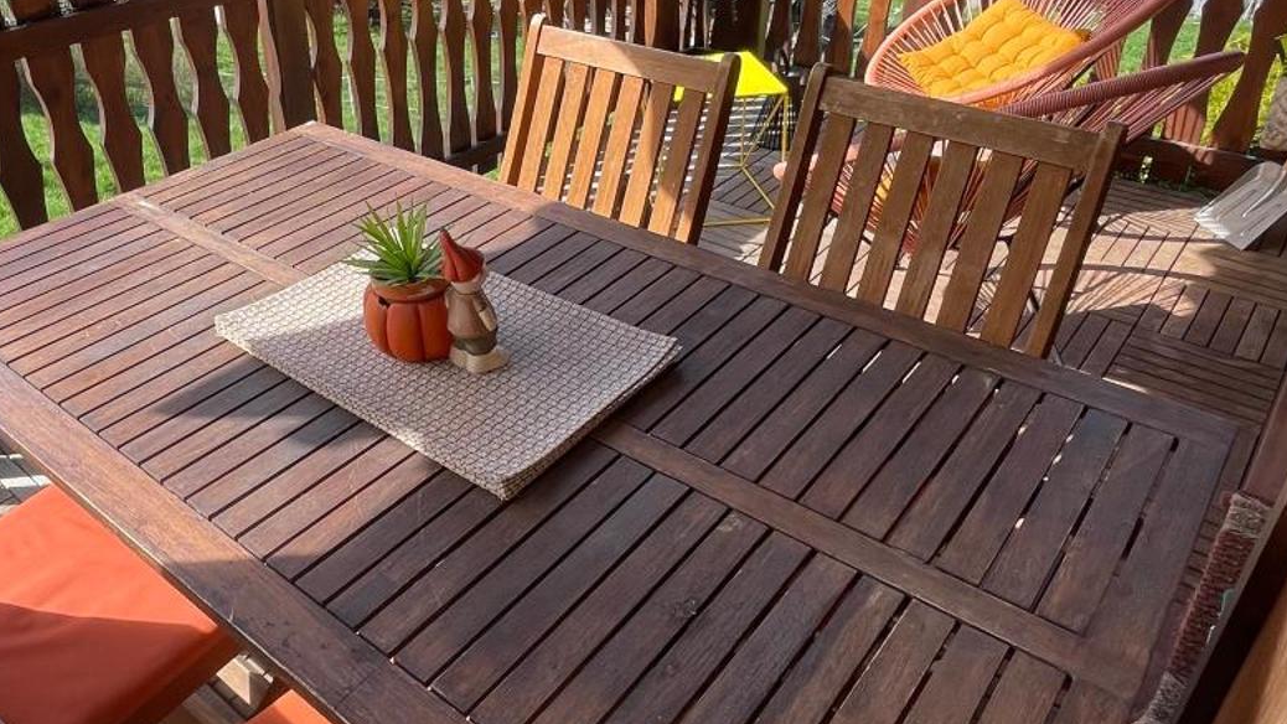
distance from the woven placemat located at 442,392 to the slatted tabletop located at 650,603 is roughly 33 centimeters
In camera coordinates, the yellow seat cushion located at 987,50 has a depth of 246 centimeters.
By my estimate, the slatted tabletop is 102 centimeters from the camera.
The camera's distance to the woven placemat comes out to 126 centimeters.
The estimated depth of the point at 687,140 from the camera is 166 centimeters.
